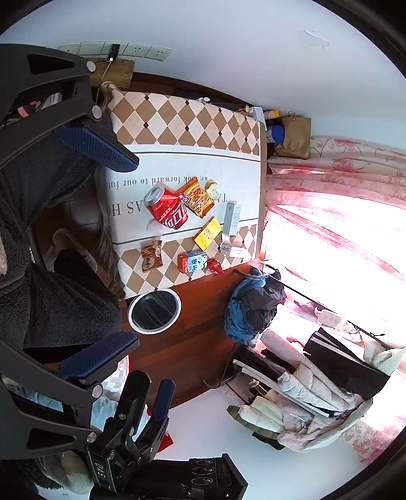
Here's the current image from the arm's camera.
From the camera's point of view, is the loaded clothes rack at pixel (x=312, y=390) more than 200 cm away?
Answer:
No.
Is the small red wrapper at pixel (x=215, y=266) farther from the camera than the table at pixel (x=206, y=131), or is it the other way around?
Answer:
small red wrapper
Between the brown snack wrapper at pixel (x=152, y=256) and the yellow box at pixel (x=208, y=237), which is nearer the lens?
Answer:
brown snack wrapper
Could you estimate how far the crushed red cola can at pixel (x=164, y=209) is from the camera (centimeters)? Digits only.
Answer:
45.5
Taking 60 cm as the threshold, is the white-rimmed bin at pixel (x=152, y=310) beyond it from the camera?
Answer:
Yes.
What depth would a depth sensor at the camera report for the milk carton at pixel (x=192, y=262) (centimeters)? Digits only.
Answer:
57.3
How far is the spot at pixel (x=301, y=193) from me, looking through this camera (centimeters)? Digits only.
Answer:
103.7
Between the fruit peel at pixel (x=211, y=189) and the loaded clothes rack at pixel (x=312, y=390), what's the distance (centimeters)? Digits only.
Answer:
127.3
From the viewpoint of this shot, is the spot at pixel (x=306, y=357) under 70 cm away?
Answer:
No.
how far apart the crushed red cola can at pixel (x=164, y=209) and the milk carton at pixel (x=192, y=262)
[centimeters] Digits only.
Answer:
19.3
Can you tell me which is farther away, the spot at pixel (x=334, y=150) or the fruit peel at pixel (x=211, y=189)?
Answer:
spot at pixel (x=334, y=150)
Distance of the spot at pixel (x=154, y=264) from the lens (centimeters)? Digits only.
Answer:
53.0
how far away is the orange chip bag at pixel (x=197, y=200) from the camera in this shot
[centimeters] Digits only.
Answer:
53.4
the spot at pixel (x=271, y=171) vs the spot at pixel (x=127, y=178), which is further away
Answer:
spot at pixel (x=271, y=171)
